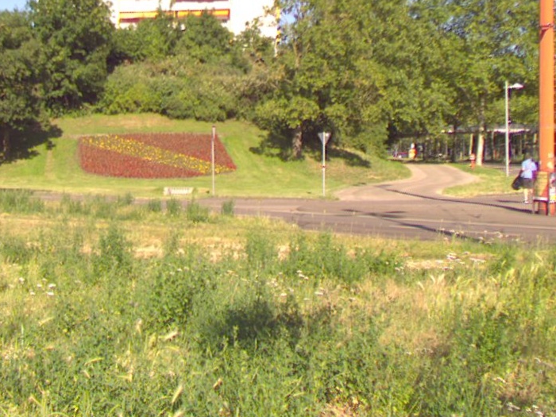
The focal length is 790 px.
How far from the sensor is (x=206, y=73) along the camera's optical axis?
186 feet

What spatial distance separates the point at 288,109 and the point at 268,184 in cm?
684

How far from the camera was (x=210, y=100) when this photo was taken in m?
52.6

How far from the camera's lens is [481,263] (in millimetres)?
12143

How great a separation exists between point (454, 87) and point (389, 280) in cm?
7381

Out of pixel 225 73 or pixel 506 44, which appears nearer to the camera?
pixel 225 73

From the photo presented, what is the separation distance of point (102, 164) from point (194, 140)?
766 cm

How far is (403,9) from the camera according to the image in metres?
75.2

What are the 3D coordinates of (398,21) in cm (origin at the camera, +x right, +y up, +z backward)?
(1086, 1688, -7537)

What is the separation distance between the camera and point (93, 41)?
167 ft

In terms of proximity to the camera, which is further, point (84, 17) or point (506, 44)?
point (506, 44)

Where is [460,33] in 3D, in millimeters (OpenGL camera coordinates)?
(17717, 17036, -82642)

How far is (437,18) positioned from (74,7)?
1439 inches

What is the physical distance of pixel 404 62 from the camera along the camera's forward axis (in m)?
77.5

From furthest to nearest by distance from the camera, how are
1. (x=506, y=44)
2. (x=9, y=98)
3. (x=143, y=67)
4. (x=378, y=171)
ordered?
(x=506, y=44)
(x=143, y=67)
(x=378, y=171)
(x=9, y=98)

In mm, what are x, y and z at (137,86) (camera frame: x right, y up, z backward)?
(-9490, 8059, -53113)

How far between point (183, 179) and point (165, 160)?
160 inches

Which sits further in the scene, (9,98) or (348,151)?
(348,151)

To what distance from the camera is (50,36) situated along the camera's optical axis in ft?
165

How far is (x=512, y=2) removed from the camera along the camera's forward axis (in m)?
72.9

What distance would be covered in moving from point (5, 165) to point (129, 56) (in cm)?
1515

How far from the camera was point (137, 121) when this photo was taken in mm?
52471

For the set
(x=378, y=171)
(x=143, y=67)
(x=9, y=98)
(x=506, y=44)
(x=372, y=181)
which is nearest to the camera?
(x=9, y=98)
